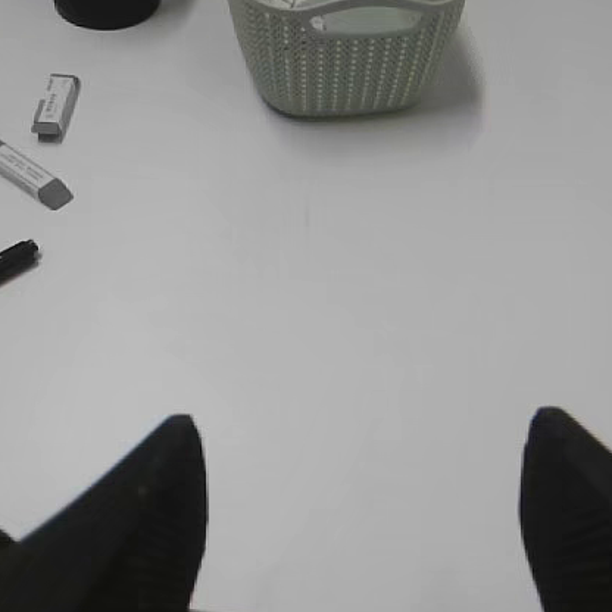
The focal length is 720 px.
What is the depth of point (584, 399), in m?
0.39
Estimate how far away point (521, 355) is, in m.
0.40
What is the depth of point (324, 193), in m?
0.46
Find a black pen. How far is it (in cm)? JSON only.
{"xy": [15, 259], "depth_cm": 39.7}
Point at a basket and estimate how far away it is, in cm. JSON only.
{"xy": [330, 53], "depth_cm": 44.1}
